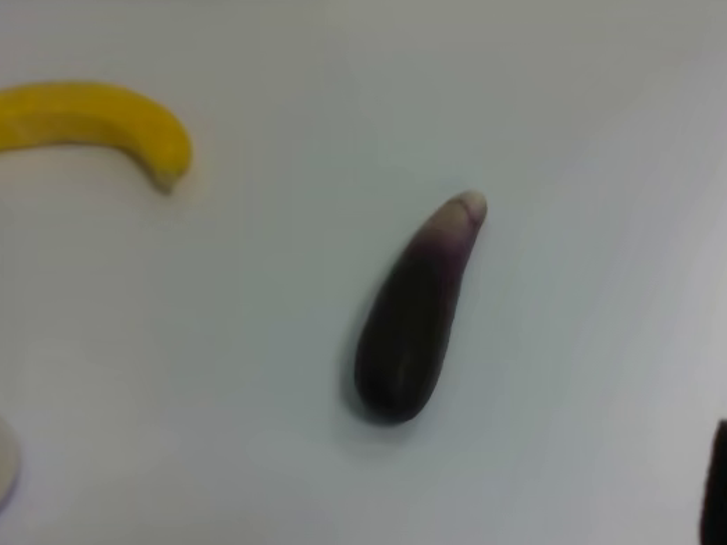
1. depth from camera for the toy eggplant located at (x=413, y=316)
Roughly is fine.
409 millimetres
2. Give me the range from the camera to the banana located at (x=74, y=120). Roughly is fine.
521 millimetres
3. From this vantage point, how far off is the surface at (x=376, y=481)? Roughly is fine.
390 millimetres
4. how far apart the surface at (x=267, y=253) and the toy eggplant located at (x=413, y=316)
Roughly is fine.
106 millimetres
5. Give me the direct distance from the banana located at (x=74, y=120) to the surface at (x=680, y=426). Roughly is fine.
380 millimetres
